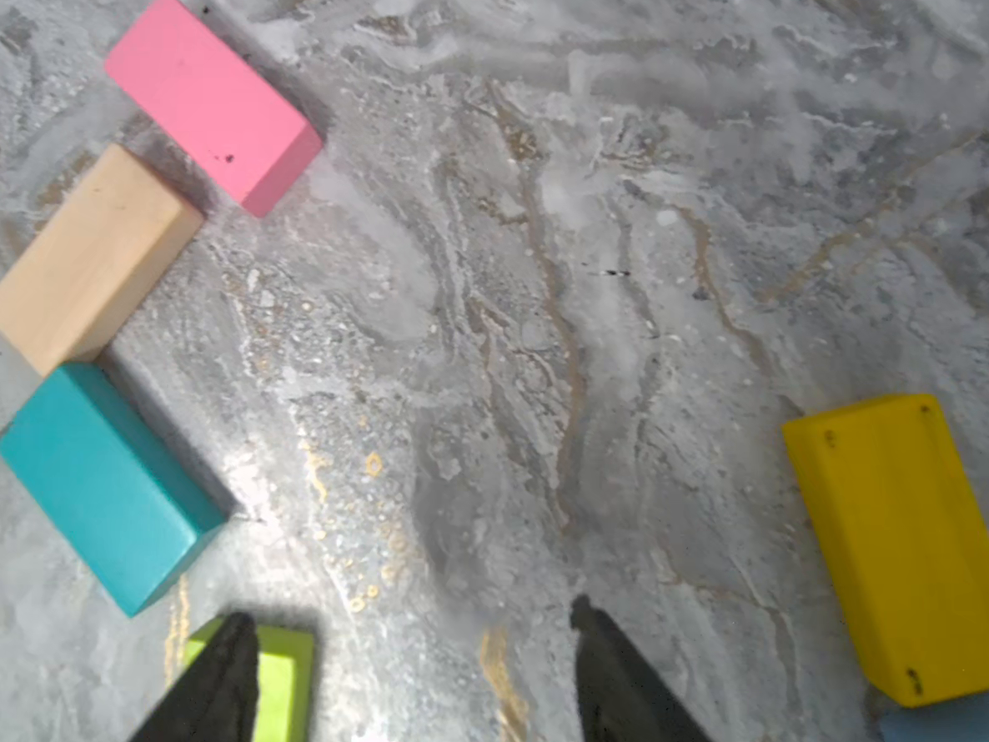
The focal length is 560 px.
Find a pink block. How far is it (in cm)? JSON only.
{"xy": [190, 82], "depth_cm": 15.3}
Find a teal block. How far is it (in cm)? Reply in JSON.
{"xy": [129, 509], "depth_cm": 14.4}
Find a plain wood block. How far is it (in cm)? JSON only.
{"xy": [68, 293], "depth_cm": 15.4}
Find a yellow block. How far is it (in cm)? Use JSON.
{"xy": [919, 579], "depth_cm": 12.4}
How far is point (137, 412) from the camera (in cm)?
16.1
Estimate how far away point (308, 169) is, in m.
0.163
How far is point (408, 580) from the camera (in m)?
0.148
